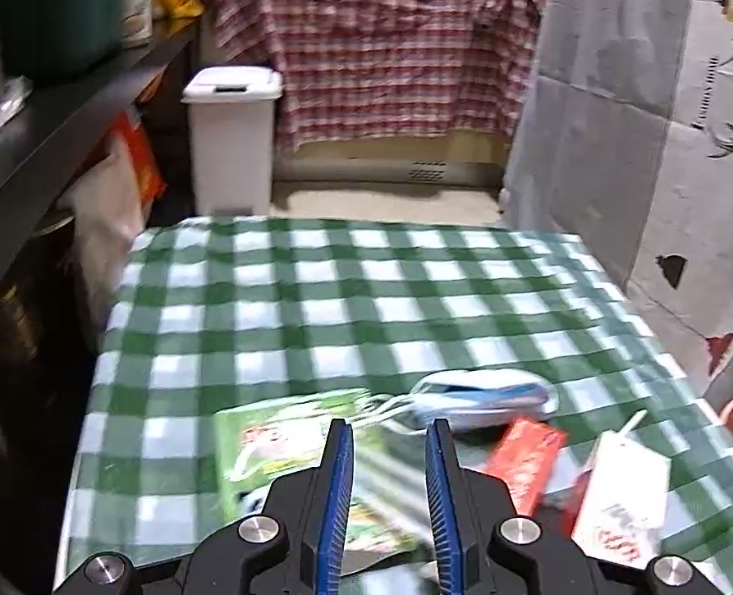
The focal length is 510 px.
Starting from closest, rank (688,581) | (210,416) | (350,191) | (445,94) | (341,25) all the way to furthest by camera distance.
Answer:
(688,581) → (210,416) → (341,25) → (445,94) → (350,191)

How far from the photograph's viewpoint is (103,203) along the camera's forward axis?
536 mm

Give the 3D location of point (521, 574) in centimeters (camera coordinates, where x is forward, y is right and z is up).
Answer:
(6.7, 2.4, -4.3)

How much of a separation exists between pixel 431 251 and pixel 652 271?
500 millimetres

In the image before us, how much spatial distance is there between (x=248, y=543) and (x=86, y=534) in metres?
0.215

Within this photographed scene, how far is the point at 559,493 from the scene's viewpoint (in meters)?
0.277

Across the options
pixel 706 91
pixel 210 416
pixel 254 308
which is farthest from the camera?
pixel 706 91

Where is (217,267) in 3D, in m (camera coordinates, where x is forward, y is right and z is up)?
(0.430, -0.131, 0.027)

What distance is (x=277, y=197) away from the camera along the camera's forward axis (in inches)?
50.18

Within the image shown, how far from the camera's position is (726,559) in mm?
228

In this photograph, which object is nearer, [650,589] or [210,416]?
[650,589]

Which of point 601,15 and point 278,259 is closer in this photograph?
point 278,259

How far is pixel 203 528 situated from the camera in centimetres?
23.8

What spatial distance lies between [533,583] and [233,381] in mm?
289

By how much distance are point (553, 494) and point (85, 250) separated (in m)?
0.534

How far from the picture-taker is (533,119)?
114.4cm

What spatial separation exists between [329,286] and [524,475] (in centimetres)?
23.6

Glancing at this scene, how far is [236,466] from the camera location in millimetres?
271

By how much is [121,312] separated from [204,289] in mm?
74

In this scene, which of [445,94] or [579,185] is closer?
[579,185]

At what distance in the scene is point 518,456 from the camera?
265 mm

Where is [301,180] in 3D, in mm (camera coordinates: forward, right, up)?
(1328, -175, 315)

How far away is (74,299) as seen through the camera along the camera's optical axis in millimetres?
554
